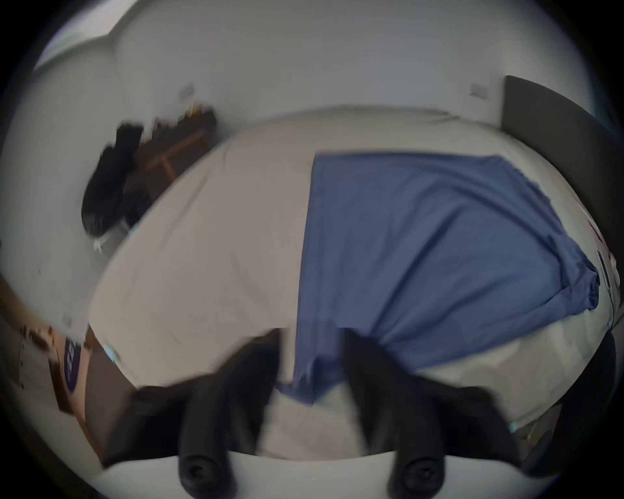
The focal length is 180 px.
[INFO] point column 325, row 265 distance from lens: 0.22 m
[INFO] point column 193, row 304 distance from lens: 0.21 m
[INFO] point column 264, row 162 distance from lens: 0.47 m
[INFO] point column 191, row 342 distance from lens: 0.18 m
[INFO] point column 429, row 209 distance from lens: 0.25 m
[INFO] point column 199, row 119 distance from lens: 0.92 m
